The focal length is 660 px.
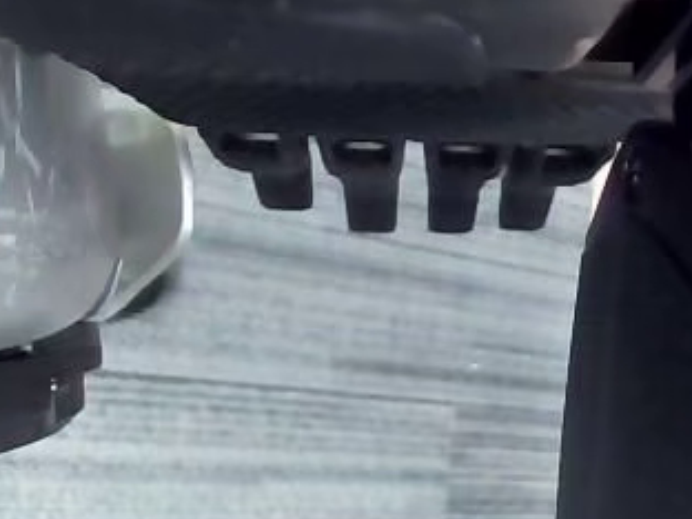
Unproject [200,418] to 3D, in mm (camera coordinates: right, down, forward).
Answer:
(-96, 107, 457)

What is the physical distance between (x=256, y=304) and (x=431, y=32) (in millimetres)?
432

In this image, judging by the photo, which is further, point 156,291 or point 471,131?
point 156,291

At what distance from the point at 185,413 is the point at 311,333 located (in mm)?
99

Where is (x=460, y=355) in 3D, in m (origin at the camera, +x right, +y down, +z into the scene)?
(0.089, 0.076, 0.514)

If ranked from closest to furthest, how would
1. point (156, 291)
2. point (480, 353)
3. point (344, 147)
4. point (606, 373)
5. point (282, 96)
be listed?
1. point (606, 373)
2. point (282, 96)
3. point (344, 147)
4. point (156, 291)
5. point (480, 353)

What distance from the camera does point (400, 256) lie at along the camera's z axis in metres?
0.514

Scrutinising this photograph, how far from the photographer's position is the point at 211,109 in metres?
0.099

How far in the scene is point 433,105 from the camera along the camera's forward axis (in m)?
0.090

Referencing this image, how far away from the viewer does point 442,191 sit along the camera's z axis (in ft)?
0.423

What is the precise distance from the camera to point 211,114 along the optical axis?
0.101 m

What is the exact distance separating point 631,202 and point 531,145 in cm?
5.6

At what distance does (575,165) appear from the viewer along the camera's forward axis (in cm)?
11.6

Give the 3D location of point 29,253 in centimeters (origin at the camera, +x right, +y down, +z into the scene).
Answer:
(-4.3, 0.0, 10.2)

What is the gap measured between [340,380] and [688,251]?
45.3 cm

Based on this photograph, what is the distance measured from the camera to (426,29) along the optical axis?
5.6 centimetres

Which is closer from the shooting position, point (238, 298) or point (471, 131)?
point (471, 131)

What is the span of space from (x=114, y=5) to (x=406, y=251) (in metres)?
0.463

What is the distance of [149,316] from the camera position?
460mm

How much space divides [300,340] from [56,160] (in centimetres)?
38.5

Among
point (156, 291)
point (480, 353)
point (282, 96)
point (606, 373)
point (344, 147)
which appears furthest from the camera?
point (480, 353)

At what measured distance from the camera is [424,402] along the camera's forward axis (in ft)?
1.639
